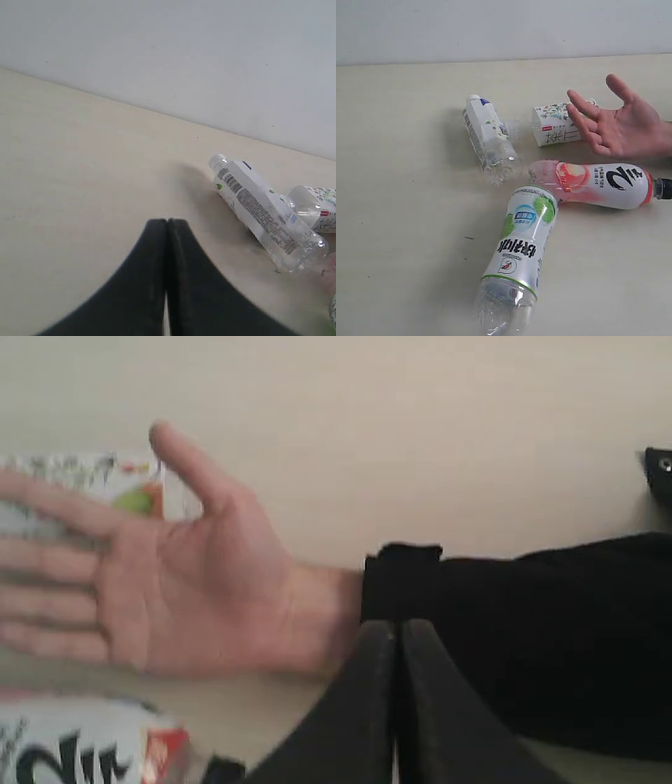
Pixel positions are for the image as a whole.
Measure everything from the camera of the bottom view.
Input: What is the separation between the fingertips and the sleeve @ (594,620) (cm)? Format: JSON
Output: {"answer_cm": 24.0}
